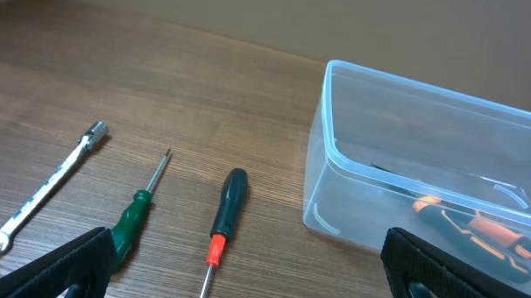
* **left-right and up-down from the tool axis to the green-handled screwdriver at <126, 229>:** It's 10 centimetres left and 9 centimetres down.
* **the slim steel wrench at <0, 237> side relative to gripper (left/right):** Left.
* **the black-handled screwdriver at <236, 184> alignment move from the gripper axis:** 1 centimetre left, 8 centimetres down.
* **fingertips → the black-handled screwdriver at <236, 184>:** 17 centimetres.
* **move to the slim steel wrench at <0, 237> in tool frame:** Move 18 centimetres left, 8 centimetres down and 8 centimetres forward.
